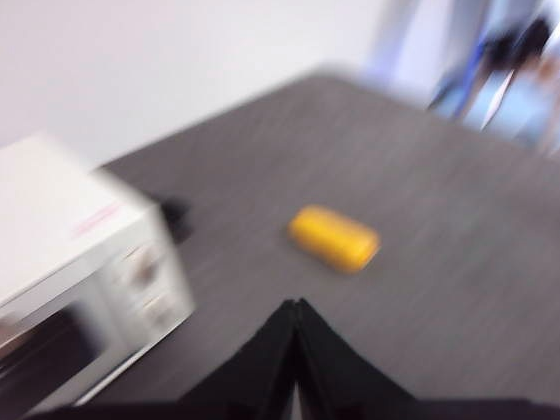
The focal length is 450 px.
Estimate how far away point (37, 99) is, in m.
0.670
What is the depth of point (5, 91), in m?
0.634
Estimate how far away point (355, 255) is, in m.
0.601
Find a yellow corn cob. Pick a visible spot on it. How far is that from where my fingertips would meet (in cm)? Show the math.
Where the fingertips would meet: at (298, 331), depth: about 12.3 cm
Yellow corn cob: at (334, 238), depth: about 62.4 cm
Ahead = object depth - fingertip depth = 62.4 - 12.3 = 50.1 cm
Right of the fingertips: about 5.4 cm
Down from the fingertips: about -0.8 cm
Distance = sqrt(ahead^2 + right^2 + down^2) = sqrt(50.1^2 + 5.4^2 + (-0.8)^2) = 50.4 cm
